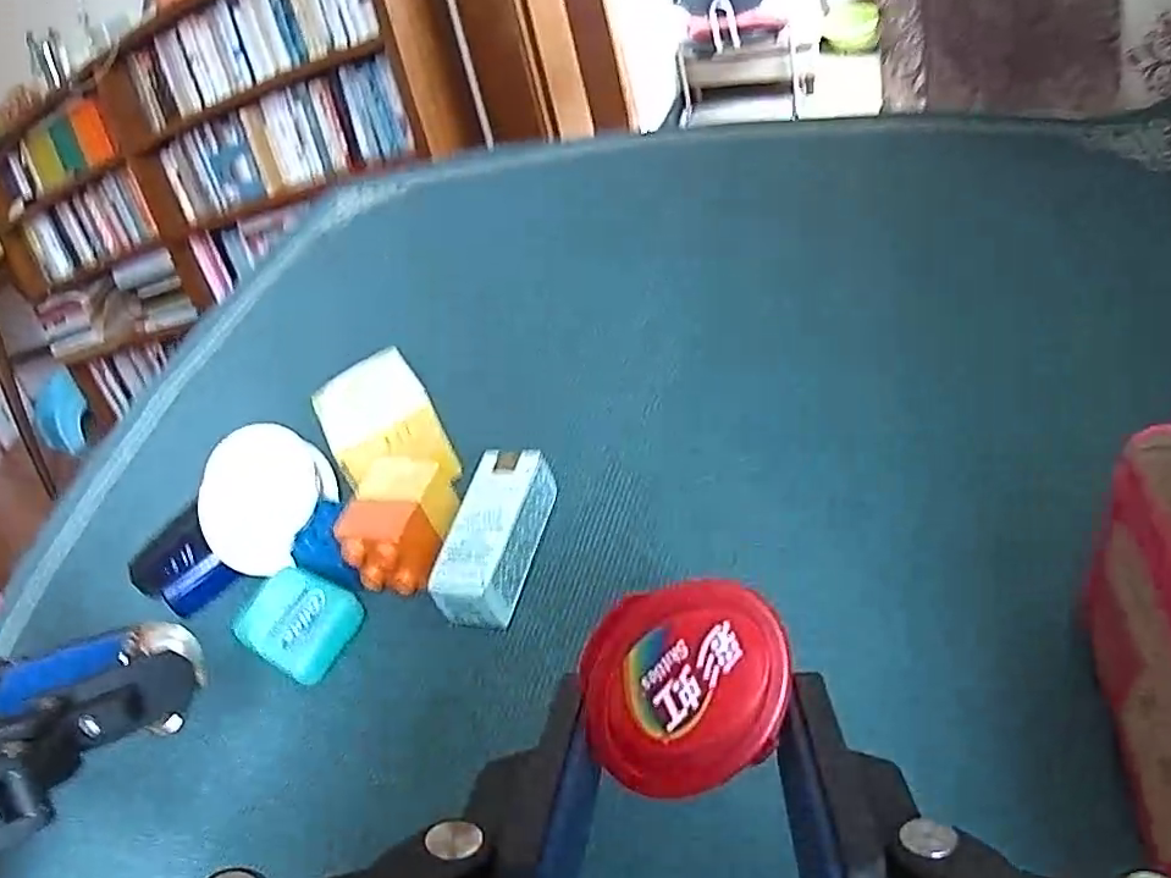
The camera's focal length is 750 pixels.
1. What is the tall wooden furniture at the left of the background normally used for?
Storing books
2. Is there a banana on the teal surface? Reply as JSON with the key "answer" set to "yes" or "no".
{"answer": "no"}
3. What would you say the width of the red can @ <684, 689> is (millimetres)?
31 millimetres
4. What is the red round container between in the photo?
The two gripper fingers
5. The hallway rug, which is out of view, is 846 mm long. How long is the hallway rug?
The hallway rug is 846 mm long.
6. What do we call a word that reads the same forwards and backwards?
A palindrome
